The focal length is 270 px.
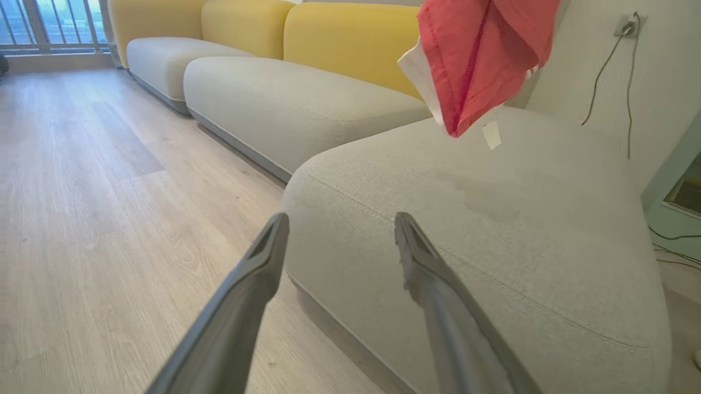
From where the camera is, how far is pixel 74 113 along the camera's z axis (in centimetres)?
146.2

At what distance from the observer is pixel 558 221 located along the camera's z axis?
356 millimetres

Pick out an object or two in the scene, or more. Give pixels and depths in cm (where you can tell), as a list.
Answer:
- seat (493, 219): 34.8 cm
- red garment (482, 61)

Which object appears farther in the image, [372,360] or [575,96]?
[575,96]

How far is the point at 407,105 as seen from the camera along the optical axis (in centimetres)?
96.5

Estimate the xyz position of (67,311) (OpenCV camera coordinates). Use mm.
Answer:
(-584, 258, 523)

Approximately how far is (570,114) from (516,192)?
1107mm

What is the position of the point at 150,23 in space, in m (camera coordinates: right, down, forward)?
(-1.580, -1.326, 2.074)

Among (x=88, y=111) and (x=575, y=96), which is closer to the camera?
(x=575, y=96)

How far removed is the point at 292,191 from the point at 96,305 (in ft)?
1.656

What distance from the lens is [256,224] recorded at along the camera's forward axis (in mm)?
834

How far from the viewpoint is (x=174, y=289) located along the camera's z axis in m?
0.606

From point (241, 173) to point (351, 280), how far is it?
84.6 centimetres

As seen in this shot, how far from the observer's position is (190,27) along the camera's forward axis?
2239mm

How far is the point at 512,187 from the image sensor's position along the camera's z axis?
16.38 inches

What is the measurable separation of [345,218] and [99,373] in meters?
0.516

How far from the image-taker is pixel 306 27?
1495 mm

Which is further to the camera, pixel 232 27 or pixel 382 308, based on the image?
pixel 232 27
